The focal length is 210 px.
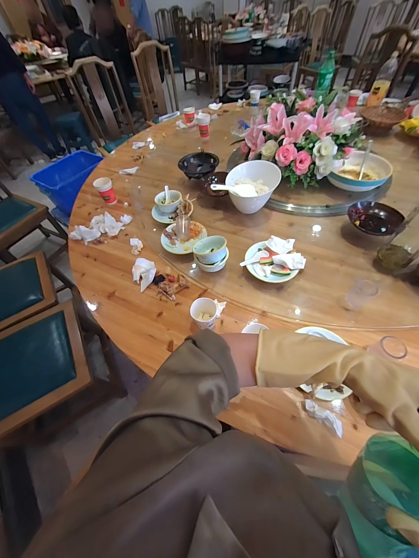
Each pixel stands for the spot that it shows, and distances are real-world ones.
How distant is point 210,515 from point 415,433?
0.675 feet

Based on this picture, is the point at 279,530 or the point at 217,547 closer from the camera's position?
the point at 217,547

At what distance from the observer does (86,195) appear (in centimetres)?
107.4

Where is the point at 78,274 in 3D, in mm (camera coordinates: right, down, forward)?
(-471, -18, 765)

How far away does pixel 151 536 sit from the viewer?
0.405ft

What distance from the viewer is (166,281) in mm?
705

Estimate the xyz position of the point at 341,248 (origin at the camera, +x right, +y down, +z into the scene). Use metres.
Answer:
(0.478, -0.112, 0.768)

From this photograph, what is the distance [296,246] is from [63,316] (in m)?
1.102

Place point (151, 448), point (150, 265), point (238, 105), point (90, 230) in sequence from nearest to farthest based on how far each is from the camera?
point (151, 448), point (150, 265), point (90, 230), point (238, 105)

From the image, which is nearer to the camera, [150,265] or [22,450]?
[150,265]

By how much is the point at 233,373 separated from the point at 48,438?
4.555 feet

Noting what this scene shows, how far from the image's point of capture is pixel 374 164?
3.025 ft

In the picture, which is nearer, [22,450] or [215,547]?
[215,547]

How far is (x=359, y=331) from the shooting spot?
0.583 metres

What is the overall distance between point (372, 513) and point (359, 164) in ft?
3.803

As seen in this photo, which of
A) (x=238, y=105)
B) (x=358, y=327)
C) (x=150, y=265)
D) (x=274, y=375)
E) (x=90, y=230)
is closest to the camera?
(x=274, y=375)

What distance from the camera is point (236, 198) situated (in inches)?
32.85

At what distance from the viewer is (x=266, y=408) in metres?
0.500

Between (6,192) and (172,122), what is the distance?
138.8 cm

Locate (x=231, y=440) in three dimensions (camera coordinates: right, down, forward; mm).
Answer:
(22, 160, 210)

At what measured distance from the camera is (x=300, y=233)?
831 mm

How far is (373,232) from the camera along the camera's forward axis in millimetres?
758

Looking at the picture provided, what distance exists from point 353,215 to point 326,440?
0.707m
